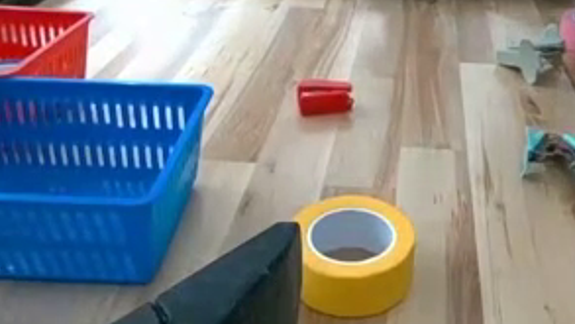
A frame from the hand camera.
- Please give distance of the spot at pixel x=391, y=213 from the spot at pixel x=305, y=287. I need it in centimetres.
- 5.6 centimetres
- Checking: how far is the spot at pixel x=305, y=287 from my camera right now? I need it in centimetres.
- 29.9 centimetres
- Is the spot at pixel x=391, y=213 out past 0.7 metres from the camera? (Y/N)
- N
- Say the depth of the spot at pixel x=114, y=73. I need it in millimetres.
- 535 millimetres
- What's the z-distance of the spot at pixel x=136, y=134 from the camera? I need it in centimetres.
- 38.8 centimetres
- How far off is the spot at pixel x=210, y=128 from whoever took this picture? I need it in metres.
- 0.453 metres
